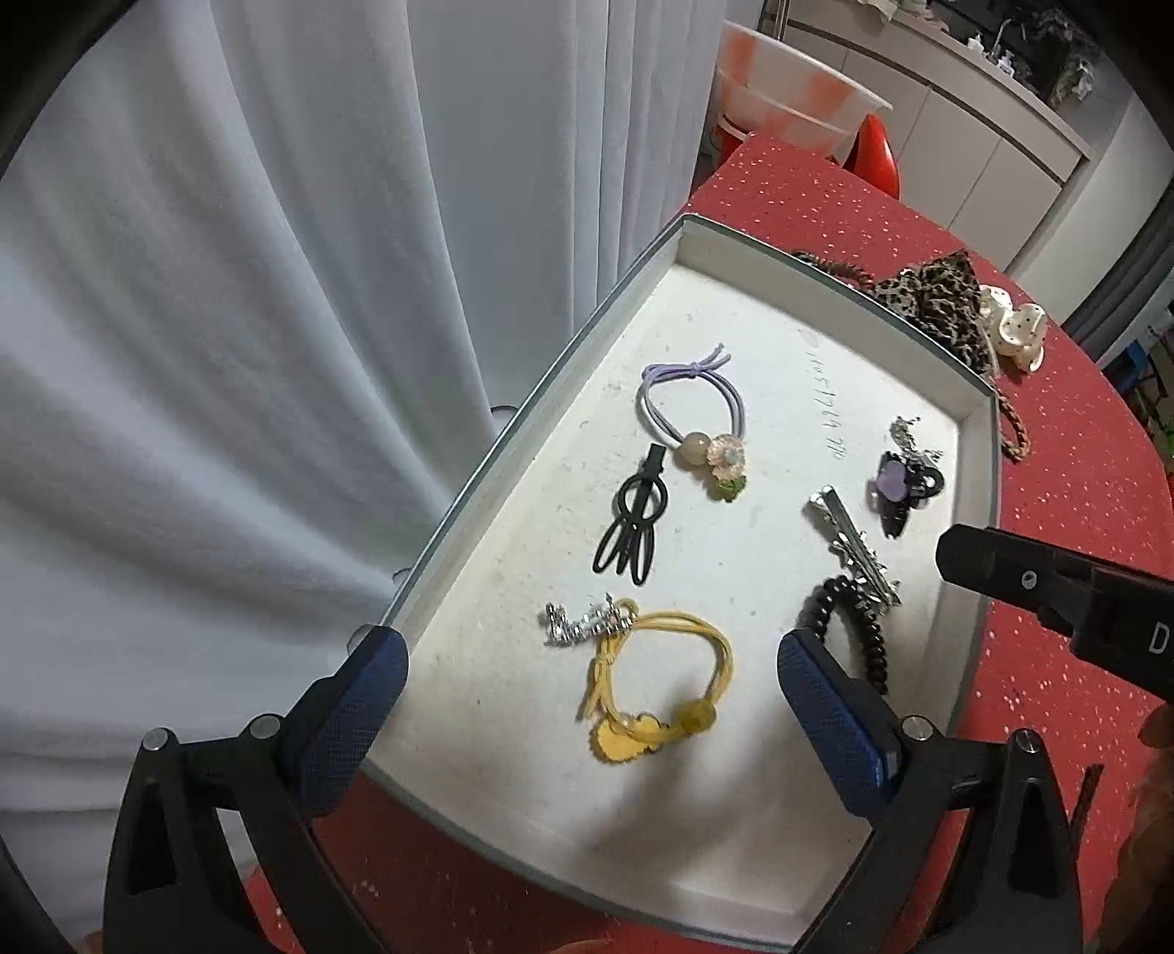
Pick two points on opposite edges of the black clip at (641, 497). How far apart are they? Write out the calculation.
Physical size ≈ 5.5 cm
Opposite edges: (619, 573), (658, 444)
Size in pixels = √((658 − 619)² + (573 − 444)²) = 135 px
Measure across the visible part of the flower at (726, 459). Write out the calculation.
Physical size ≈ 1.9 cm
Opposite edges: (726, 434), (726, 481)
Size in pixels = 481 − 434 = 47 px
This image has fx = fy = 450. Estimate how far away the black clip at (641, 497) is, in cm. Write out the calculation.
Depth = focal length × physical size ÷ size in pixels = 450 × 5.5 ÷ 135 = 18.3 cm
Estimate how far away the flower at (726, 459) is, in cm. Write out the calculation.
Depth = focal length × physical size ÷ size in pixels = 450 × 1.9 ÷ 47 = 18.2 cm
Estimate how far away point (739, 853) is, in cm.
13.0
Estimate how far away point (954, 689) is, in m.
0.129
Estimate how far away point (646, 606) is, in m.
0.166
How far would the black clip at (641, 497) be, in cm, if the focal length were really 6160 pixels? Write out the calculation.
Depth = focal length × physical size ÷ size in pixels = 6160 × 5.5 ÷ 135 = 251.0 cm
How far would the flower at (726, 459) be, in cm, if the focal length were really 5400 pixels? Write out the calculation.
Depth = focal length × physical size ÷ size in pixels = 5400 × 1.9 ÷ 47 = 218.3 cm
